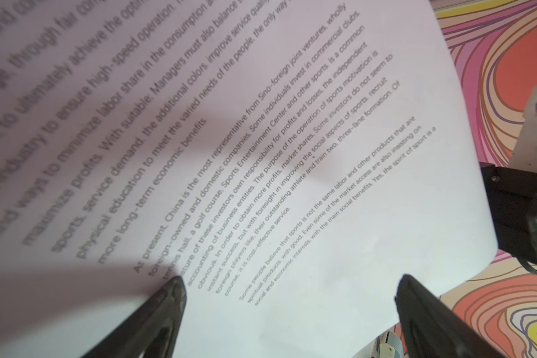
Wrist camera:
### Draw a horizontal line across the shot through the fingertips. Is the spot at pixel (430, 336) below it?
yes

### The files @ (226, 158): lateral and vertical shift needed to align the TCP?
0.027 metres to the left, 0.045 metres up

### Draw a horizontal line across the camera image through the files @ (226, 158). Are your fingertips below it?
yes

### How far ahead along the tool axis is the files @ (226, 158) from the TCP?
0.031 metres

